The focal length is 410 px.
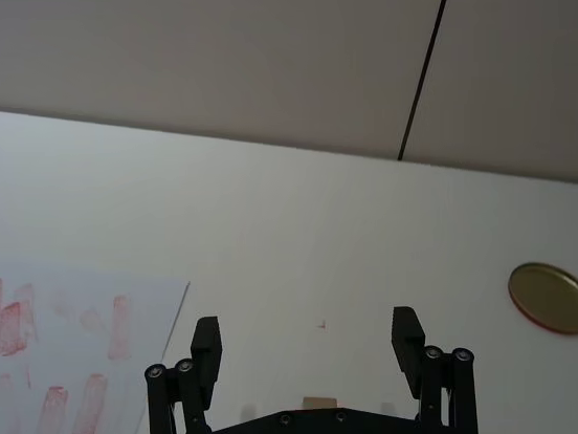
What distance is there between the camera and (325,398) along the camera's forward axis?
0.259m

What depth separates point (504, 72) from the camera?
365mm

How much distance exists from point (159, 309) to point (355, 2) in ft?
0.956

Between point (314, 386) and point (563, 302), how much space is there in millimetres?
208

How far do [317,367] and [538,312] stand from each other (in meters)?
0.175

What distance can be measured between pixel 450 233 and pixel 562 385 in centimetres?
14.1

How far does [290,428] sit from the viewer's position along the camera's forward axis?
0.110 meters

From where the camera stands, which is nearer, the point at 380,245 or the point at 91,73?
the point at 380,245

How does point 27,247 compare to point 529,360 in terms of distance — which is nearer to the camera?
point 529,360

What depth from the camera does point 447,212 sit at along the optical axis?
0.381 meters

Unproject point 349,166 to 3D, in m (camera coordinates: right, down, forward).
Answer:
(0.061, -0.051, 0.418)

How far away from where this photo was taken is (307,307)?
12.05 inches

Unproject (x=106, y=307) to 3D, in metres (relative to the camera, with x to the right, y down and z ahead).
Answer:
(-0.131, 0.065, 0.297)

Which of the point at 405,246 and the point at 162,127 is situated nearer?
the point at 405,246

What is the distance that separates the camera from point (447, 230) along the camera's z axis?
36.6cm

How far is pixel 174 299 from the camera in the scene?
1.001 ft

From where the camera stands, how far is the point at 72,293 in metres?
0.303

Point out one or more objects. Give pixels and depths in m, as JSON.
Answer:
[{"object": "round brass-coloured lid", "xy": [553, 298], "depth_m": 0.317}]
